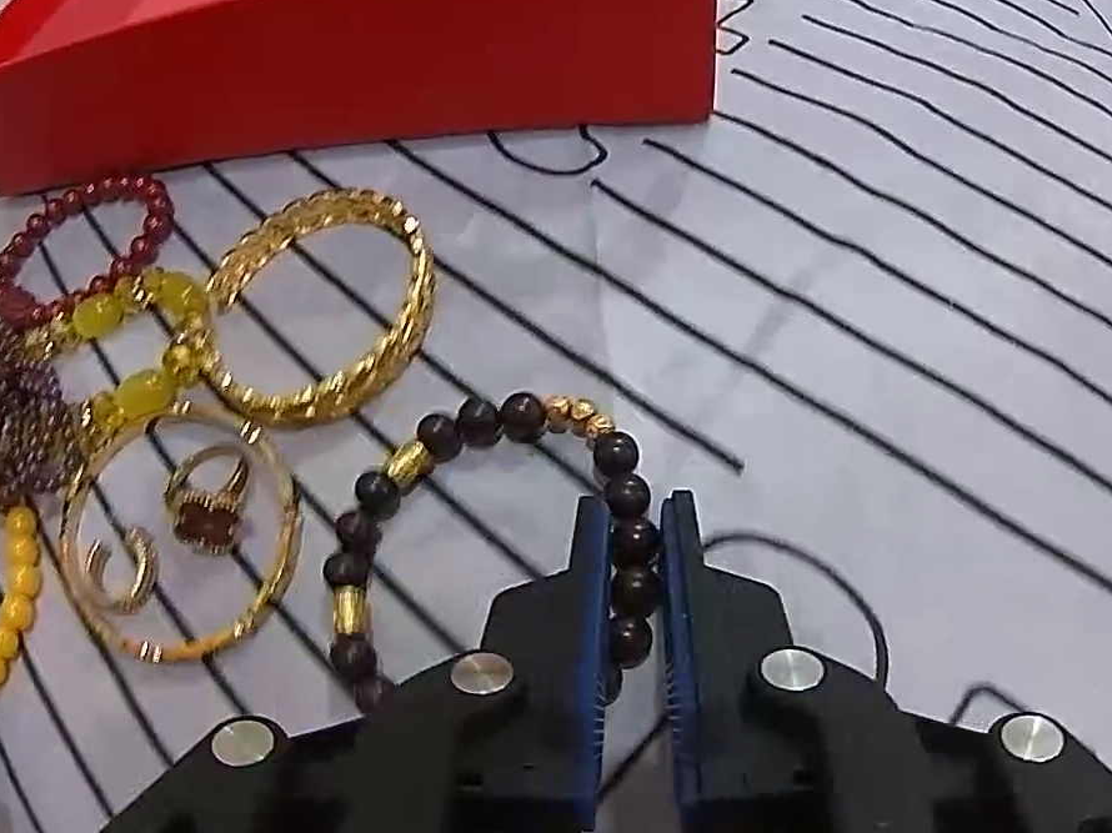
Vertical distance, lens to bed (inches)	4.9
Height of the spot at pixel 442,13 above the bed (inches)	1.6
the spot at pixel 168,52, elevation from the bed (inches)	1.7
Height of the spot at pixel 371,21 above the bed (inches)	1.6
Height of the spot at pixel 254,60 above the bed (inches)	1.4
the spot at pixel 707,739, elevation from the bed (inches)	1.5
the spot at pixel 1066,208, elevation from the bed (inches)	0.0
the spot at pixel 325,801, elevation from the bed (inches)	1.9
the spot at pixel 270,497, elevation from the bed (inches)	0.0
